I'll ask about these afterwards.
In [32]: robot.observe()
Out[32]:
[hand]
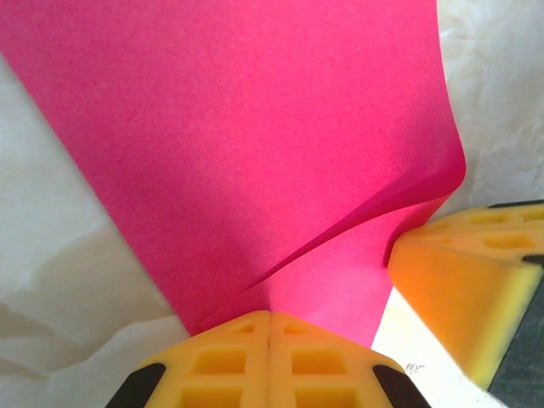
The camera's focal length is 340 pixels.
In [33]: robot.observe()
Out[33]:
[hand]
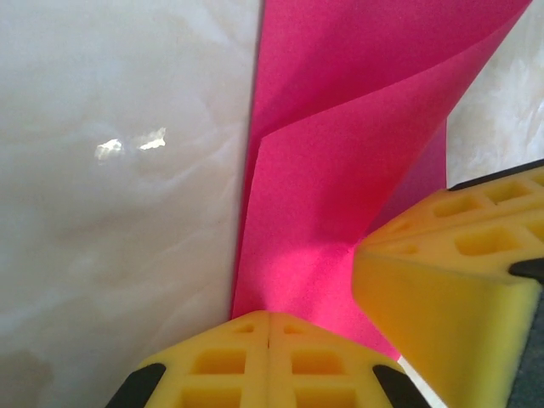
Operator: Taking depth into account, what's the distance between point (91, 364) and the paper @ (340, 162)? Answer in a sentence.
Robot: The direct distance between point (91, 364) and the paper @ (340, 162) works out to 3 in.
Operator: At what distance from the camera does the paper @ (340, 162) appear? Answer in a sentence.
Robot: The depth of the paper @ (340, 162) is 4 in.
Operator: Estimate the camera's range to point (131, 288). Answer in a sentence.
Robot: The z-distance from the camera to point (131, 288) is 3 in.
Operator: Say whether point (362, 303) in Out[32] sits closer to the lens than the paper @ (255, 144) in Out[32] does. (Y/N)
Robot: N
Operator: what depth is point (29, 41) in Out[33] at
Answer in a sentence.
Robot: Point (29, 41) in Out[33] is at a depth of 2 in.
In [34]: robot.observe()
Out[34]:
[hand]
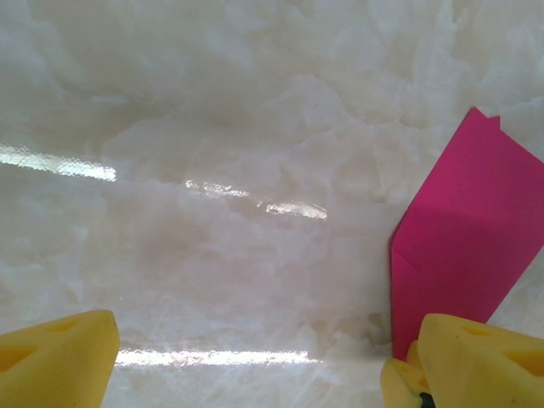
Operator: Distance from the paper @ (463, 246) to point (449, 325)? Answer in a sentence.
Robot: Point (449, 325) and the paper @ (463, 246) sit about 6 in from each other.
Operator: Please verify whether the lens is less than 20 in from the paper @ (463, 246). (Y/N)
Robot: Y
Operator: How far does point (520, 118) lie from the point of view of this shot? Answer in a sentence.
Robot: By my estimate, point (520, 118) is 8 in from the camera.
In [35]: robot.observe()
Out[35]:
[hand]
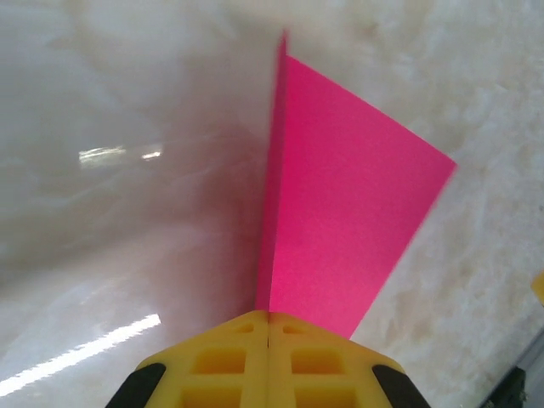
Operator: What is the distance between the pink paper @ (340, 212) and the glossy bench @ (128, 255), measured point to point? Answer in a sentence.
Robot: Taking depth into account, the pink paper @ (340, 212) and the glossy bench @ (128, 255) are 4 in apart.
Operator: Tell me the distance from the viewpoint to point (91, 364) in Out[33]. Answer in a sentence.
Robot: Seen from the camera, point (91, 364) in Out[33] lies at a depth of 3 in.
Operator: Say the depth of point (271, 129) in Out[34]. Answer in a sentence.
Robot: From where the picture was taken, point (271, 129) in Out[34] is about 6 in away.
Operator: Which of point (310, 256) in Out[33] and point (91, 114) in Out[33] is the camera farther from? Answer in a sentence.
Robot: Checking point (310, 256) in Out[33] against point (91, 114) in Out[33], the farther from the camera turns out to be point (310, 256) in Out[33].
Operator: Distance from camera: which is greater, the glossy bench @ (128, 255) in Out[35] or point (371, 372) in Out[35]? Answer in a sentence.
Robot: Of the glossy bench @ (128, 255) in Out[35] and point (371, 372) in Out[35], the one with the larger depth is the glossy bench @ (128, 255) in Out[35].
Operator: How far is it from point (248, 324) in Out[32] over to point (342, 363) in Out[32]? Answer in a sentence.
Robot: distance from point (248, 324) in Out[32] to point (342, 363) in Out[32] is roughly 1 in
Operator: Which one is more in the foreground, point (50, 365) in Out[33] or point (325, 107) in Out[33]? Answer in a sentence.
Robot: In the comparison between point (50, 365) in Out[33] and point (325, 107) in Out[33], the closer to the camera is point (50, 365) in Out[33].
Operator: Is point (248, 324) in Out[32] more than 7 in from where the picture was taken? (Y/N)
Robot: N
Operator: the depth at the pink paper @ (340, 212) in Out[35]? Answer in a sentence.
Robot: The scene depth at the pink paper @ (340, 212) in Out[35] is 7 in.
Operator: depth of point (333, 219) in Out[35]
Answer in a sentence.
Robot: The distance from the camera to point (333, 219) in Out[35] is 7 in.
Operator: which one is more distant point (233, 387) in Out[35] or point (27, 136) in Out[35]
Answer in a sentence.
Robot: Given point (233, 387) in Out[35] and point (27, 136) in Out[35], the farther one from the lens is point (27, 136) in Out[35].
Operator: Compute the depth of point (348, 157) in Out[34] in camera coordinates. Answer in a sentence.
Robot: The image puts point (348, 157) in Out[34] at a depth of 7 in.
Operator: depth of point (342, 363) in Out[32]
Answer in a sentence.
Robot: Along the camera's viewing axis, point (342, 363) in Out[32] is 3 in out.
